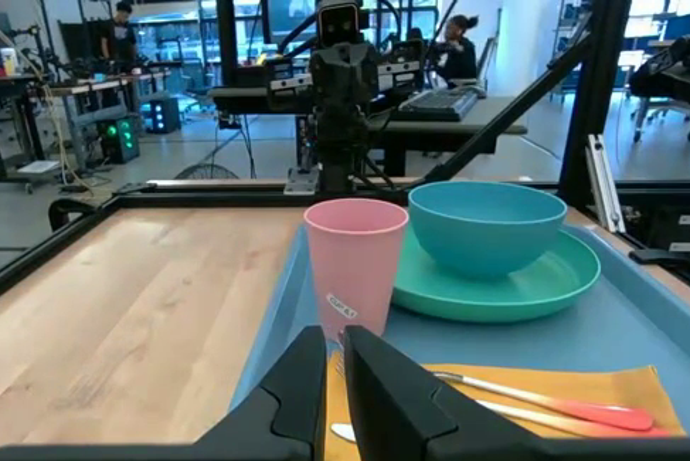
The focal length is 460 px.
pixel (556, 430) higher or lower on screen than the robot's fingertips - lower
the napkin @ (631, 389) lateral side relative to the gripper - right
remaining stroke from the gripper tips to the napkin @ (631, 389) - 16.7cm
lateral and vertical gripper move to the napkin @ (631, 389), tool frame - right: 22.5cm, then down: 13.3cm
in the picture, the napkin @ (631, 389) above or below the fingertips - below
